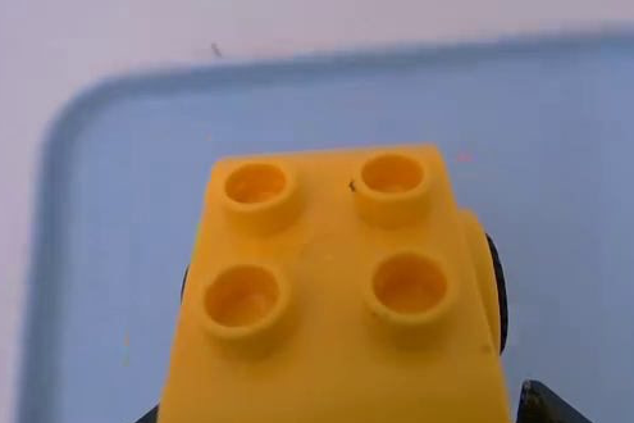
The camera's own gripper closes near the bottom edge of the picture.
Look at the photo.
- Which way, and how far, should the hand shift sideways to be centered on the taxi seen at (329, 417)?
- Best guess: 0.3 centimetres to the left.
